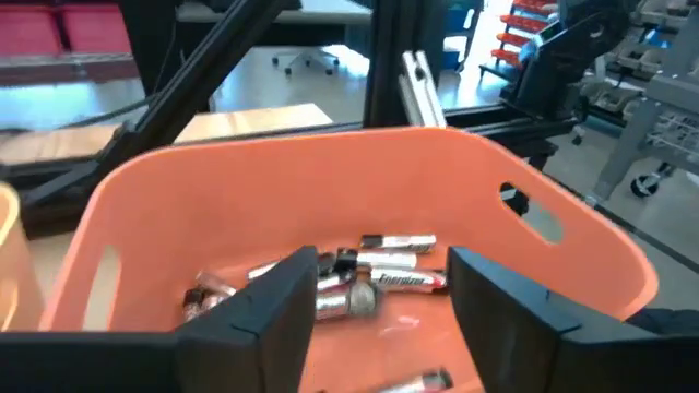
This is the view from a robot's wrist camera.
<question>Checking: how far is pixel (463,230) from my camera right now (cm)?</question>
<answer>I'd say 22.0 cm.</answer>
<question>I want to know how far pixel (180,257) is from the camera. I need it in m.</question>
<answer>I'd say 0.189 m.</answer>
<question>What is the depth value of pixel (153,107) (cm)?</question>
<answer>Somewhere near 22.3 cm.</answer>
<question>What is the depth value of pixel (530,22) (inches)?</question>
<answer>112.8 in, roughly.</answer>
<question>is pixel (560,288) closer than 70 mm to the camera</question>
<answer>No</answer>
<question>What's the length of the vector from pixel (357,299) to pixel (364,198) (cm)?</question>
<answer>I get 6.5 cm.</answer>
